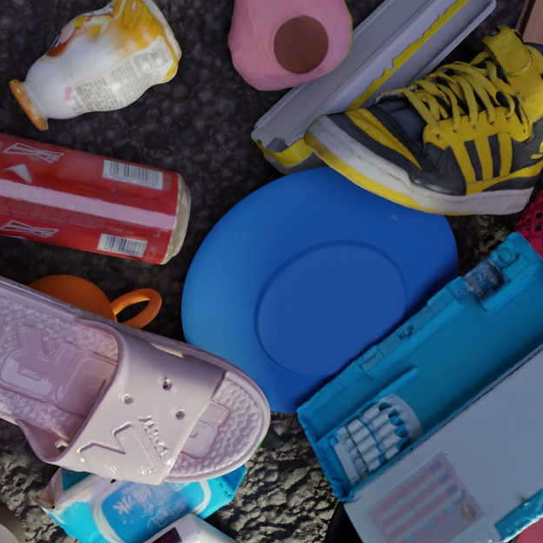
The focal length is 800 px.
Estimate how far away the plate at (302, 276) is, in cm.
61.7
